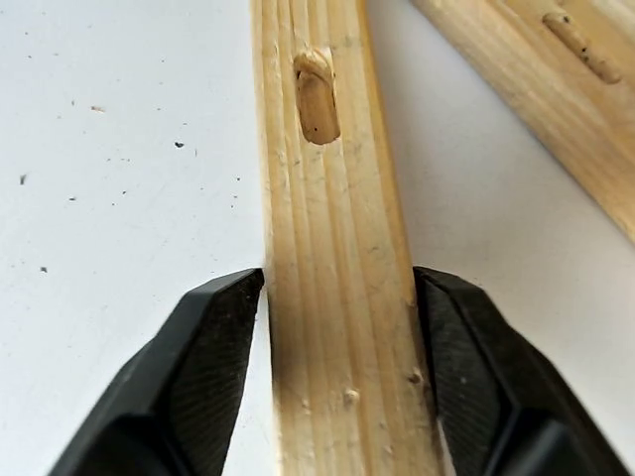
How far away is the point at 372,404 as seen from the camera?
7.5 cm

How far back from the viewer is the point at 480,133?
0.122 metres

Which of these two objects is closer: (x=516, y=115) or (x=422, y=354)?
(x=422, y=354)

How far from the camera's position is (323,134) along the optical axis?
100 millimetres

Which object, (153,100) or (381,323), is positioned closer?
(381,323)

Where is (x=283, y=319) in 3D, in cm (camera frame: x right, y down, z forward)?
(-1.2, 1.7, 8.2)

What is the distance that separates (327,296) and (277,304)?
0.014m

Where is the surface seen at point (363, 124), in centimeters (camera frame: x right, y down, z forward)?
(1.2, -4.2, 9.6)

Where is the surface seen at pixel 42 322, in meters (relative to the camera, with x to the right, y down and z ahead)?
(-0.093, 0.022, 0.098)

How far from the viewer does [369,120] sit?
9.6 centimetres

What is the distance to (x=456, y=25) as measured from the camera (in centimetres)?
12.5

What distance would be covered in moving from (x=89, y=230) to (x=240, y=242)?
0.053 metres

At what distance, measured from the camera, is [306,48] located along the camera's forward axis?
10.4cm

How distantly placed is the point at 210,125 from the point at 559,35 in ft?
0.450

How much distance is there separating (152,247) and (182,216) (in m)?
0.015

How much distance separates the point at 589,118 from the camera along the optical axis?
106mm

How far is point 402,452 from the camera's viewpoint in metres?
0.074

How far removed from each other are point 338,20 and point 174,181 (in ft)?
0.270

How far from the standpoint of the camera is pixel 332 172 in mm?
92

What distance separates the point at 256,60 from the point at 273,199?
5.3cm

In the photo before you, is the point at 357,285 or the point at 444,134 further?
the point at 444,134
